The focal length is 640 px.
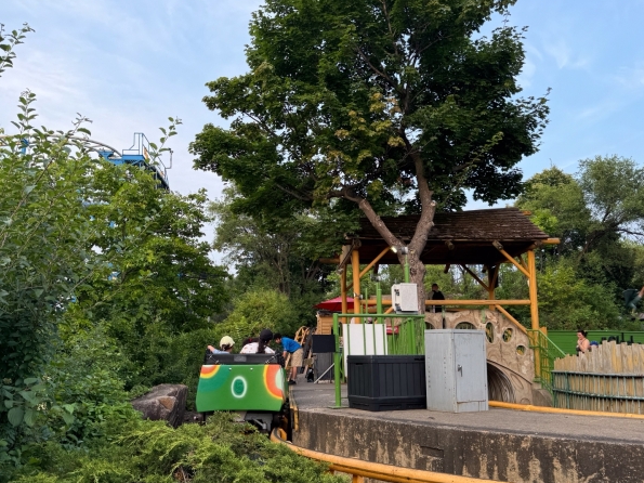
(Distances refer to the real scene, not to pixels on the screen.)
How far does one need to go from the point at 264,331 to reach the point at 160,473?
622cm

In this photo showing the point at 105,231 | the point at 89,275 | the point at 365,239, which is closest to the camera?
the point at 89,275

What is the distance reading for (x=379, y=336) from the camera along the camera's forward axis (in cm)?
880

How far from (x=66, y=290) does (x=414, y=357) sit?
517 cm

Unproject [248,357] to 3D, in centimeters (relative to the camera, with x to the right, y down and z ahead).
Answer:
(-102, 161, 881)

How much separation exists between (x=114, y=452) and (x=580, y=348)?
15054mm

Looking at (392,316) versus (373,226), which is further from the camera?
(373,226)

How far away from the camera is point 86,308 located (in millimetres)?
6625

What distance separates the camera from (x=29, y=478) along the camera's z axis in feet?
11.7

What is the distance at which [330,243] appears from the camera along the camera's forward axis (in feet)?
53.1

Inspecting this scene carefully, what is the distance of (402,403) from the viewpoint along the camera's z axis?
7.97m

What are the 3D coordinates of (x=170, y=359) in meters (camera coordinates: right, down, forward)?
(-3.93, 3.04, 16.44)

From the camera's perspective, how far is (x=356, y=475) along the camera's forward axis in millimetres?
5067

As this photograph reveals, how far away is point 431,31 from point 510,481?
47.0ft

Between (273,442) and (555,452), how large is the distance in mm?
2340

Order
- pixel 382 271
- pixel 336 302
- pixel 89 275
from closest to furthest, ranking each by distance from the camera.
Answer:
pixel 89 275 → pixel 336 302 → pixel 382 271

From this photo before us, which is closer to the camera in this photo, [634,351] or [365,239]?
[634,351]

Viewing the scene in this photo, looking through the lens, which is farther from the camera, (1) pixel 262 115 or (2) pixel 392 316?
(1) pixel 262 115

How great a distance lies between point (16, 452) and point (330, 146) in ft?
42.5

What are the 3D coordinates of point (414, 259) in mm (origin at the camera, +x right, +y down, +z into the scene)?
(2276, 451, 16099)

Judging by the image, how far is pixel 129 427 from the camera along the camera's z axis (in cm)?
436

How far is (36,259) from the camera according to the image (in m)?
4.18

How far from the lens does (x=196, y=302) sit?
19.6m
